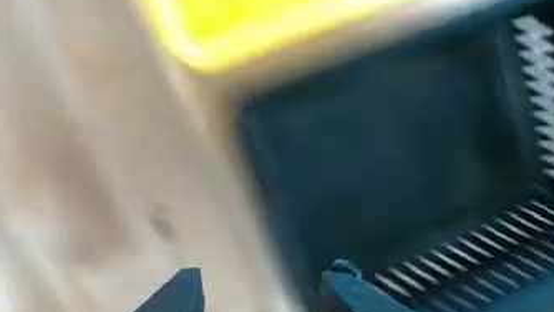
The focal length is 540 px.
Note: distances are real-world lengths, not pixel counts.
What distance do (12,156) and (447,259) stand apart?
0.243 meters

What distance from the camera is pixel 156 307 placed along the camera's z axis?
8.2 cm

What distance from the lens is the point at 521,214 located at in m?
0.341

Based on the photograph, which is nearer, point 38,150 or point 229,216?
point 38,150

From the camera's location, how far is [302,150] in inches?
11.57

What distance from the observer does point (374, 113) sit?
306 millimetres

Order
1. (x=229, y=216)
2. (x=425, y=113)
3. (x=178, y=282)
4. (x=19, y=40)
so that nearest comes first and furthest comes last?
(x=178, y=282)
(x=19, y=40)
(x=229, y=216)
(x=425, y=113)

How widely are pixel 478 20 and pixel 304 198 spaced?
121mm

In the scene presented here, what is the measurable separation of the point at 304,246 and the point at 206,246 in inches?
2.15

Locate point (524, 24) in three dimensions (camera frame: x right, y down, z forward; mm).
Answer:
(132, -70, 315)

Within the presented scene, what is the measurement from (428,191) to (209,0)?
162 millimetres

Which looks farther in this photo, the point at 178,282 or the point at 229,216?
the point at 229,216

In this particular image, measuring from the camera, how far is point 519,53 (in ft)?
1.061

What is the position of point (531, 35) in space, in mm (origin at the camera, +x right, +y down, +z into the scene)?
(136, -64, 316)

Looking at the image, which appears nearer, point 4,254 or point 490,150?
point 4,254

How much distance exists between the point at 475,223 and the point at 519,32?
109 millimetres

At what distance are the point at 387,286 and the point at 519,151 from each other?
0.115 meters

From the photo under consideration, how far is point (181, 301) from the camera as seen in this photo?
8.4 cm

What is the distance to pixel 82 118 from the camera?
10.01 inches

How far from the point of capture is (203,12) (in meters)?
0.271

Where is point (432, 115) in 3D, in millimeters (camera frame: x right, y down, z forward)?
(85, -22, 317)

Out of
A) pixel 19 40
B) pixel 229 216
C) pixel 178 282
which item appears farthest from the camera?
pixel 229 216

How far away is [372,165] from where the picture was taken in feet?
1.010
